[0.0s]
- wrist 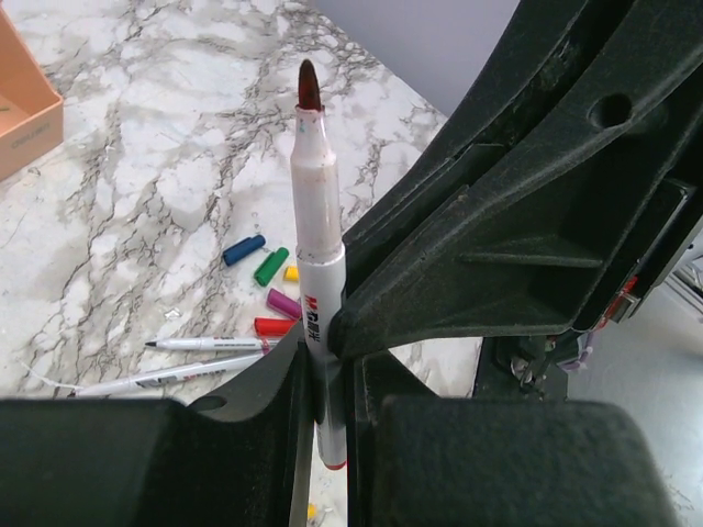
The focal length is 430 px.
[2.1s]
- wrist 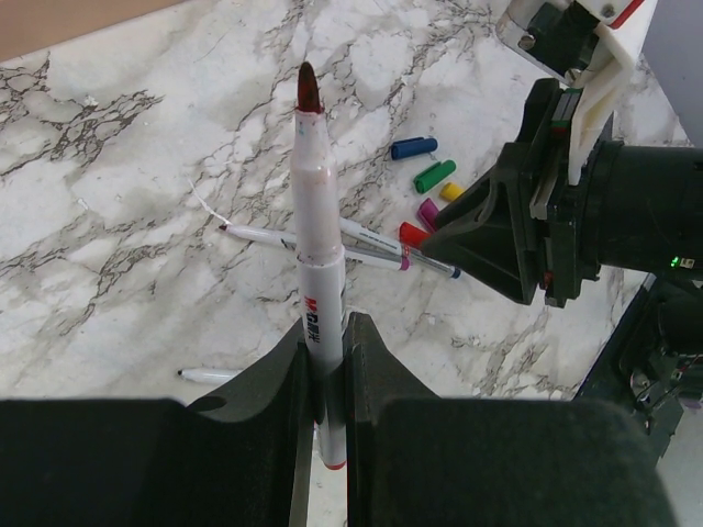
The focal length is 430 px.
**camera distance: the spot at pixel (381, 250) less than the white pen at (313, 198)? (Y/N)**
N.

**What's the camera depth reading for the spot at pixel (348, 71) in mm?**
322

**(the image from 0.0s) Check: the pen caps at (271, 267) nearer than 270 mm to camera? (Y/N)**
N.

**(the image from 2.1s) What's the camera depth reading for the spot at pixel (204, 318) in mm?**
247

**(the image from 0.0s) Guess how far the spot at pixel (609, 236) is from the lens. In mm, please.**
116

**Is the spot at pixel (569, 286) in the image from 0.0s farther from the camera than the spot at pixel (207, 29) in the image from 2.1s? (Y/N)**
N.

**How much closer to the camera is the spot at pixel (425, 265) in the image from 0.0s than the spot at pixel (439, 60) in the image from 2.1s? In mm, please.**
273

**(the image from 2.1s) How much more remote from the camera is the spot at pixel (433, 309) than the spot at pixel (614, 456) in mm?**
292

